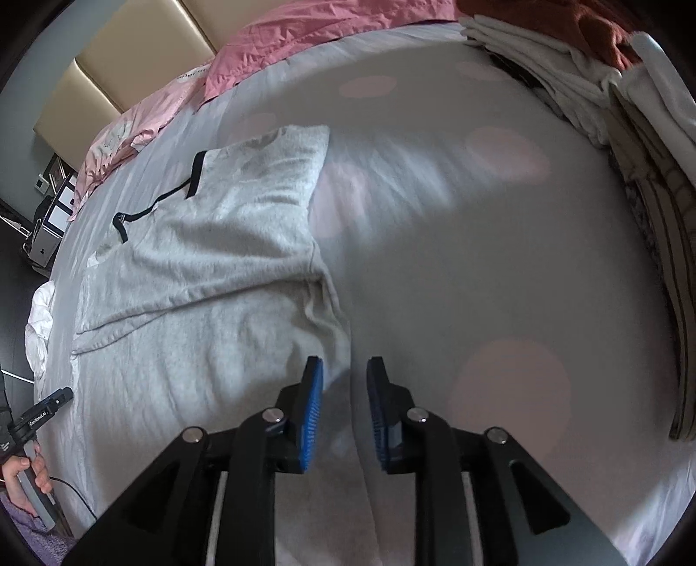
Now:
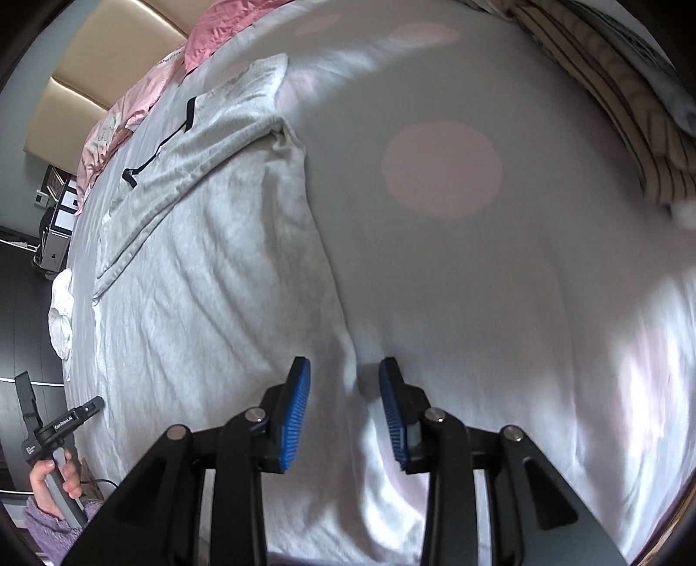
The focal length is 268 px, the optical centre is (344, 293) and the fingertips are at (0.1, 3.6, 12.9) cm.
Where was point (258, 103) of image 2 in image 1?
[287, 217]
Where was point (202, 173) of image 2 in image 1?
[202, 296]
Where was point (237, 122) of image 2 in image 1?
[255, 240]
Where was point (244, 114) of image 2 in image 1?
[267, 233]
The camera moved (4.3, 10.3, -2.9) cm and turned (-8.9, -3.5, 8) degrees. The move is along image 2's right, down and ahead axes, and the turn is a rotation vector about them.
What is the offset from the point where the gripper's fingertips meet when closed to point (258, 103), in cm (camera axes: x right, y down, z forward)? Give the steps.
In image 1: (287, 217)
Lens distortion: too large to triangulate
Depth by eye ≈ 18.8 cm
Right of the camera ≈ -7.8 cm
Down from the camera ≈ -17.2 cm
Offset = (right, down, depth) - fingertips = (-7.8, -17.2, 18.8) - (0.1, 3.6, 12.9) = (-7.9, -20.8, 5.9) cm
Between the fingers? no
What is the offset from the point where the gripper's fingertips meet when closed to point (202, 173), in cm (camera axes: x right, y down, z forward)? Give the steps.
In image 1: (202, 296)
Lens distortion: too large to triangulate
Depth by eye ≈ 21.4 cm
Right of the camera ≈ -13.9 cm
Down from the camera ≈ -11.6 cm
Offset = (right, down, depth) - fingertips = (-13.9, -11.6, 21.4) - (0.1, 3.6, 12.9) = (-14.0, -15.2, 8.5) cm
Between the fingers? no
